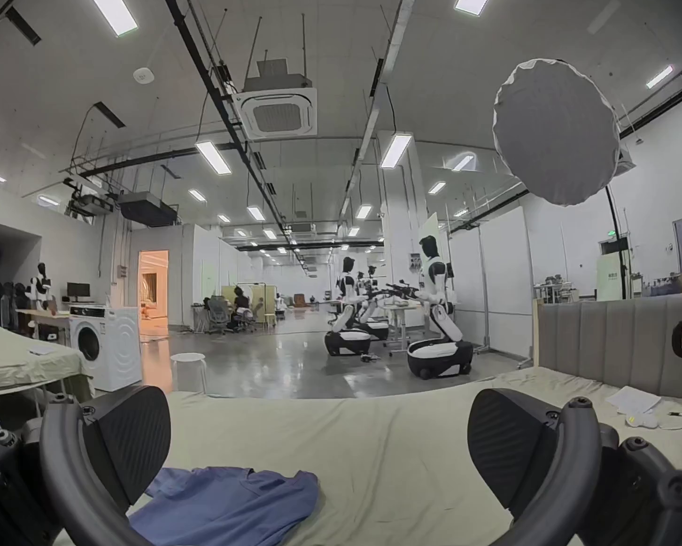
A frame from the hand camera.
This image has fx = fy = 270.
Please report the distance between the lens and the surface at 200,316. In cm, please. about 671.6 cm
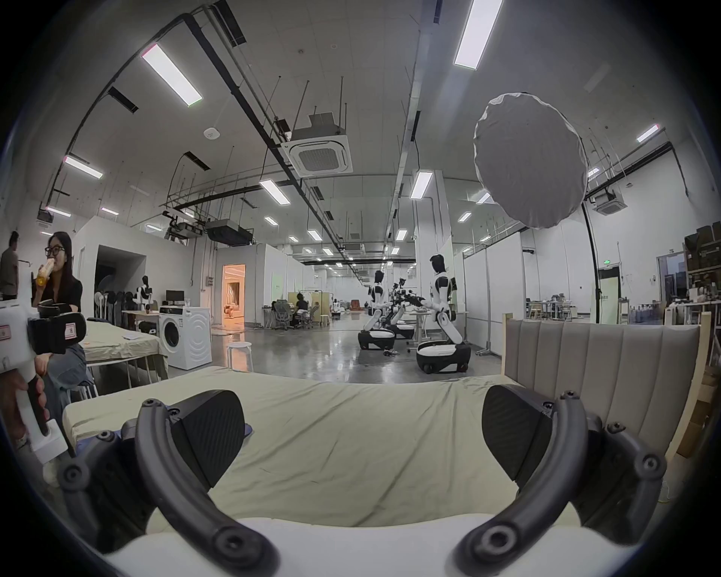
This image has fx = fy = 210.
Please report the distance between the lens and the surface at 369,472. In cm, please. about 43.0 cm
